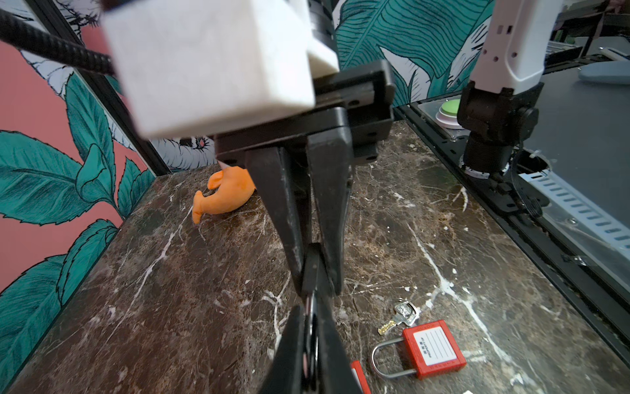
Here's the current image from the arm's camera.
- For someone standing in front of the camera and facing it, is the padlock at (436, 356) to their left or right?
- left
- Seen through the front of a slide of this image, which side holds the padlock at (436, 356), left or right?
- right
